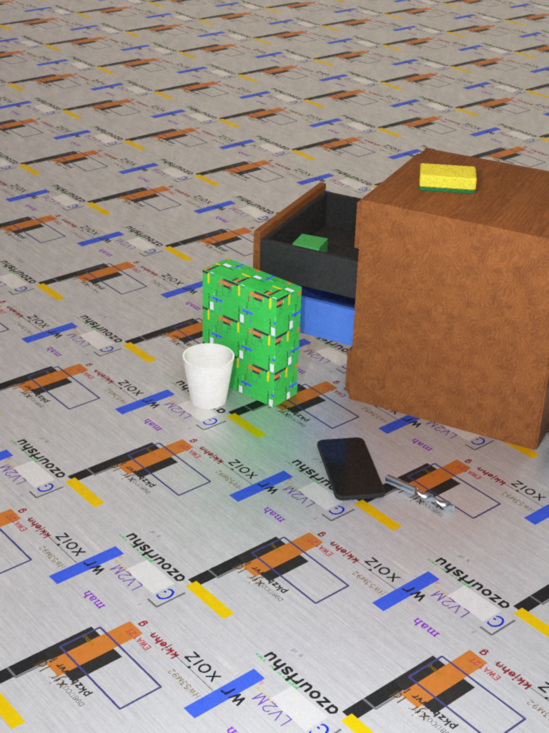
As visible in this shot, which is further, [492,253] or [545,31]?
[545,31]

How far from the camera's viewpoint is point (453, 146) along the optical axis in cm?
318.5

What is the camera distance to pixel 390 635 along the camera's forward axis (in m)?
1.553

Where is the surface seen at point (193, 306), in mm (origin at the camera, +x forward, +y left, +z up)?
(2339, 154, 114)

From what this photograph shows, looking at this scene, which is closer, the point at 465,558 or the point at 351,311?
the point at 465,558

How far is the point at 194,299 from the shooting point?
2.366 meters

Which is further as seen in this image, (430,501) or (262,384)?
(262,384)

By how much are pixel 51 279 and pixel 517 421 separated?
39.18 inches

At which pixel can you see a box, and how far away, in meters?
[254,328], 1.986 meters

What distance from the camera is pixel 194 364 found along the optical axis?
203.7 centimetres

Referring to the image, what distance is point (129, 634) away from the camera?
5.052 feet

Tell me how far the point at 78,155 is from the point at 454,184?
1385mm

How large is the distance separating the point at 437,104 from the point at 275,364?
174.5 centimetres

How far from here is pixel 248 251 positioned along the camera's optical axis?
256.9 cm

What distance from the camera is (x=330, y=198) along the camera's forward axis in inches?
86.82

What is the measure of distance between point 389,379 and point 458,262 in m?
0.250

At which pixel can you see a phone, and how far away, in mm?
(350, 469), 1860 mm

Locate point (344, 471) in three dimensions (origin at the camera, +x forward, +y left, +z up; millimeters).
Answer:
(1855, -105, -158)

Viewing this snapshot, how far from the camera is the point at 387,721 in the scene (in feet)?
4.671
